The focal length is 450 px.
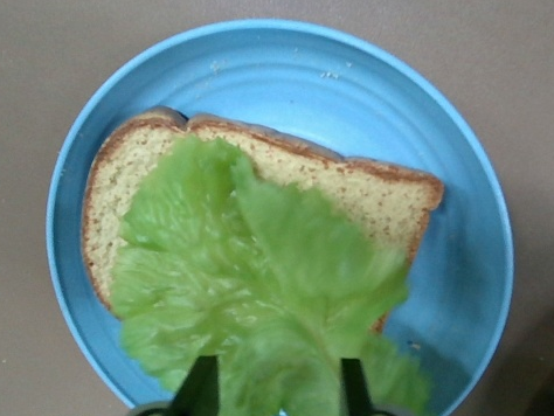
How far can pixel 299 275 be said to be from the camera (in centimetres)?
16.7

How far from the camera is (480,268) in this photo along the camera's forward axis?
0.175 m

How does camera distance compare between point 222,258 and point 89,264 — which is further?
point 89,264

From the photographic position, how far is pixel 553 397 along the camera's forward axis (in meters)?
0.197

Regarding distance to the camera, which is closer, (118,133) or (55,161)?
(118,133)

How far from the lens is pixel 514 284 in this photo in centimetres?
19.2

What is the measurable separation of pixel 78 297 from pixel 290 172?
0.384 feet

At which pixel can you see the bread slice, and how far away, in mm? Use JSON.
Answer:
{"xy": [366, 194], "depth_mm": 176}

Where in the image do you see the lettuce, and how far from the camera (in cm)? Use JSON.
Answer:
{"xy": [248, 286], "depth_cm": 17.6}

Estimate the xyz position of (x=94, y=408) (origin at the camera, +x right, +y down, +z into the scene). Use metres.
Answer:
(-0.103, 0.113, 0.258)

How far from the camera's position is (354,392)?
0.430 ft

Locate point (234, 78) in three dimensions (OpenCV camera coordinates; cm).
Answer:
(-1.7, -5.3, 18.9)

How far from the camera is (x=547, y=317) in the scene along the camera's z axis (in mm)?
191

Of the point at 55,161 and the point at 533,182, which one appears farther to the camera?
the point at 55,161

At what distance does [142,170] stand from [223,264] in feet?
0.172

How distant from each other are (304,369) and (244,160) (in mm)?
83

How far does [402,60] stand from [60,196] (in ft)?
0.514

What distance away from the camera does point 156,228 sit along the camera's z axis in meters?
0.178

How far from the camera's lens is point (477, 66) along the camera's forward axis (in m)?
0.178
